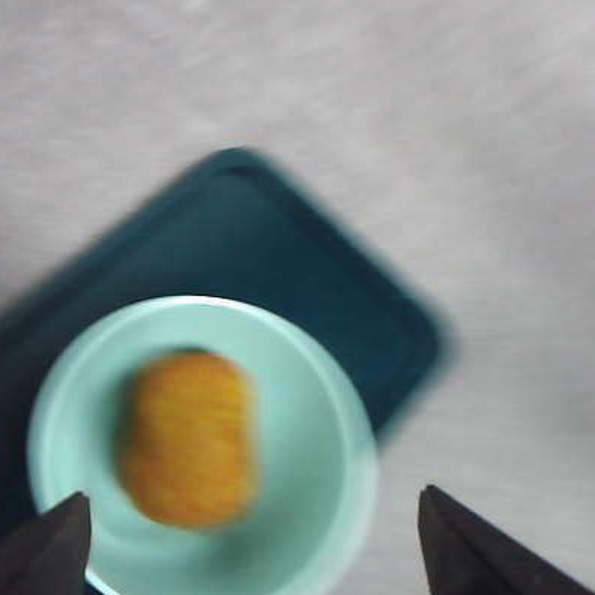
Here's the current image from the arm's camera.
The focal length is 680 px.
Euclidean distance the brownish-orange fruit seen at x=187, y=436 to the teal ribbed bowl seen at x=308, y=570 = 6.8 cm.
the brownish-orange fruit aperture needed = 5.6 cm.
lens-to-brownish-orange fruit distance = 26.4 cm.
camera depth of the teal ribbed bowl = 25.6 cm.
